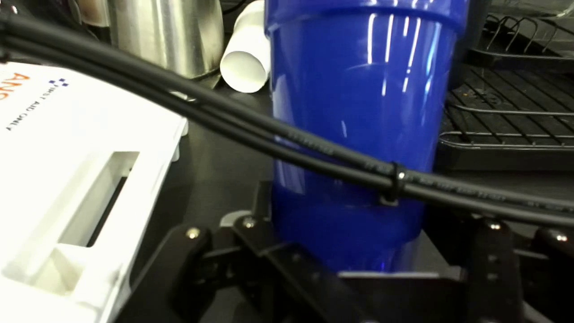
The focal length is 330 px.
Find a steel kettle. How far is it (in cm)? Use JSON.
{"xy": [170, 36], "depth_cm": 33.5}
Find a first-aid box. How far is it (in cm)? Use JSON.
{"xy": [103, 111], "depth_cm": 22.6}
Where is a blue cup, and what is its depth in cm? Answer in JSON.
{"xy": [349, 103], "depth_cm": 10.9}
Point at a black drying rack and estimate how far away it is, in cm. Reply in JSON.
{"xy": [506, 157], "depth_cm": 26.9}
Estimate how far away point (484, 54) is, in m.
0.20
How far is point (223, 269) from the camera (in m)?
0.11
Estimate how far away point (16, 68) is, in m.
0.24
